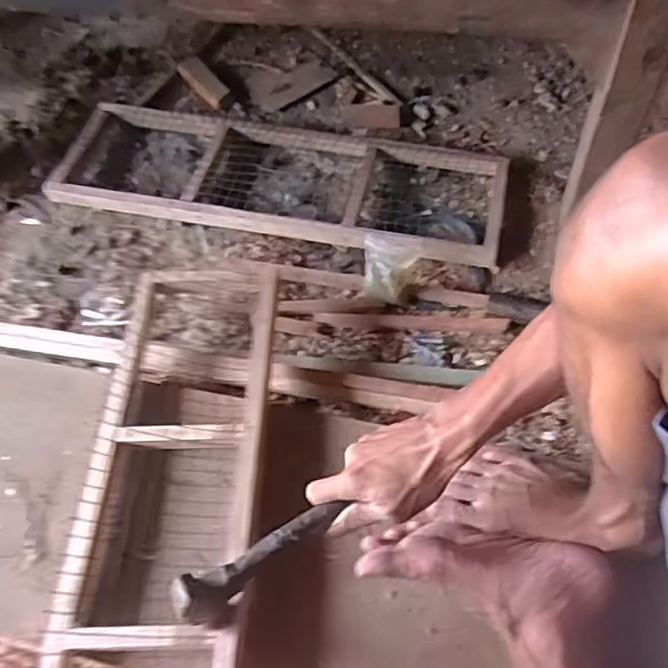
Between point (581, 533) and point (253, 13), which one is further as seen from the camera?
point (253, 13)

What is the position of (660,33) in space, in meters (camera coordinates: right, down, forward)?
(0.308, -0.281, 0.546)

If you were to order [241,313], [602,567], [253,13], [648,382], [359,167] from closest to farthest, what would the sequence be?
[648,382] < [602,567] < [253,13] < [241,313] < [359,167]

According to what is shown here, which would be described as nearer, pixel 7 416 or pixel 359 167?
pixel 7 416

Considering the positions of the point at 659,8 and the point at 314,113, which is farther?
the point at 314,113

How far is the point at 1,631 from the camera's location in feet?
1.95

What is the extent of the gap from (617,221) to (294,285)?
61.1cm

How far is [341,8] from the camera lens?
0.61m

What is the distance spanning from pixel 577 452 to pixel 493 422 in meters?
0.25

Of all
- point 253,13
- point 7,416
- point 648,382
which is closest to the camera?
point 648,382

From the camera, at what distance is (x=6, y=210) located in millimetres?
970

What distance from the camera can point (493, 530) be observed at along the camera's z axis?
1.844ft

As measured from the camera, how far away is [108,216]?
3.050 feet

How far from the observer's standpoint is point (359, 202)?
92.9 centimetres

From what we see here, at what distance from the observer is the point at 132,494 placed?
0.65m

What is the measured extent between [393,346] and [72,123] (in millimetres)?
662

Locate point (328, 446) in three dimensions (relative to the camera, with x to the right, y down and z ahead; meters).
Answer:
(0.000, 0.120, 0.657)

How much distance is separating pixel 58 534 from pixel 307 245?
0.46 metres

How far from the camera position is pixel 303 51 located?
107.8 centimetres

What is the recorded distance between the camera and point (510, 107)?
98.0 cm

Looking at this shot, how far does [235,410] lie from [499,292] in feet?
1.22

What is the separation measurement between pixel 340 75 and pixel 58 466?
0.73 m

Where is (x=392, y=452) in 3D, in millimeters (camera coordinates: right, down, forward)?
(51, 96, 491)
